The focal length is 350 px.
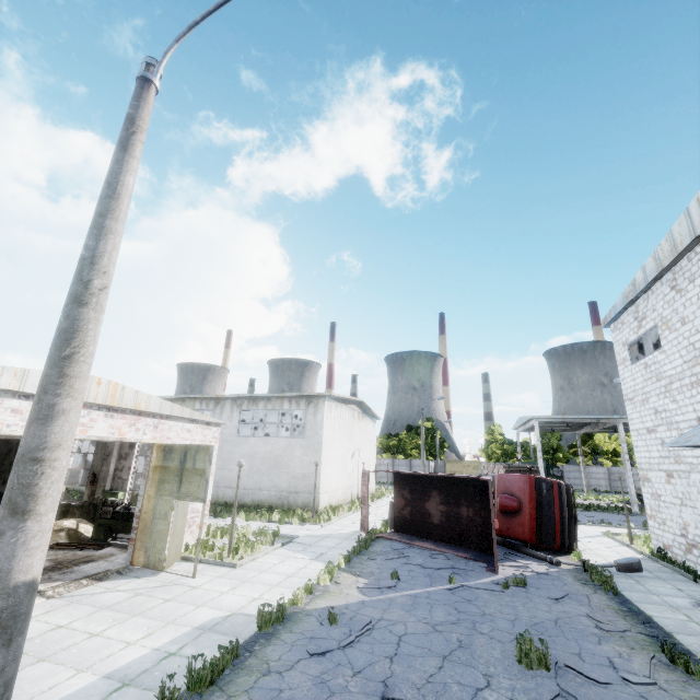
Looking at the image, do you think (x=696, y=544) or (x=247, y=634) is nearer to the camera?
(x=247, y=634)

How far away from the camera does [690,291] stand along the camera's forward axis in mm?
12320

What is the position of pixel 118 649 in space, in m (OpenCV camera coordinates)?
(-4.51, 5.84, 6.83)

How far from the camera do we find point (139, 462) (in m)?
28.6

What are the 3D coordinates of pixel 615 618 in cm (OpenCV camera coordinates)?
(684, 692, 902)

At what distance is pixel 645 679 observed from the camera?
635 centimetres

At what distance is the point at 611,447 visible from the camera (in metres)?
57.4

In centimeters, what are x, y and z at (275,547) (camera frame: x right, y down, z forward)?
(-307, 809, 1434)

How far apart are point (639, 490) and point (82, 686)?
48706 mm

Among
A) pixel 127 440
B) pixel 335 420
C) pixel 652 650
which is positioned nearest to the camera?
pixel 652 650

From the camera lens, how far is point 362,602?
31.1 feet

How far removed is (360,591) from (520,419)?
3587 cm

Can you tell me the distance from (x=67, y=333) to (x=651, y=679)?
10.8m

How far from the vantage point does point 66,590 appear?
30.9 feet

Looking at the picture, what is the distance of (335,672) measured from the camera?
20.8ft

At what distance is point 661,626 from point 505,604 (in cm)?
355

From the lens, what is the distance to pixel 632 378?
16.8 metres

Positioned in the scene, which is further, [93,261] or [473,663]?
[473,663]

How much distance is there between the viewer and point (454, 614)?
894cm

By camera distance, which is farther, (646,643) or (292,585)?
(292,585)

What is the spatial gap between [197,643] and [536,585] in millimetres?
10118

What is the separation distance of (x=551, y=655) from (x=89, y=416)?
13.1m

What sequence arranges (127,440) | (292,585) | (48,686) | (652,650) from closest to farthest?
(48,686) < (652,650) < (292,585) < (127,440)
